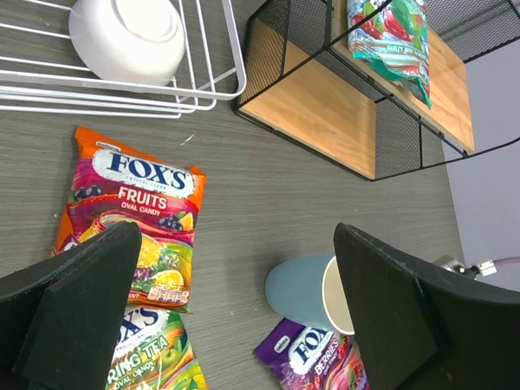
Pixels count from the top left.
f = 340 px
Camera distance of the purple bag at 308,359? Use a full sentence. The distance between the lens and the purple bag at 308,359 is 15.6 inches.
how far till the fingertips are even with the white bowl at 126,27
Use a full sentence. Looking down the gripper's axis, the fingertips are behind the white bowl by 8.2 inches.
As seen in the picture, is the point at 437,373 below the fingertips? Yes.
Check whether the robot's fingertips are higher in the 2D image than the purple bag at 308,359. Yes.
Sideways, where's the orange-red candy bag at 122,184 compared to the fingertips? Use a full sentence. For the fingers to line up with the orange-red candy bag at 122,184, the hand should shift 4.1 inches left.
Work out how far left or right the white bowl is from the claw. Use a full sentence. Laterally, the white bowl lies away from the gripper tips by 3.7 inches left.
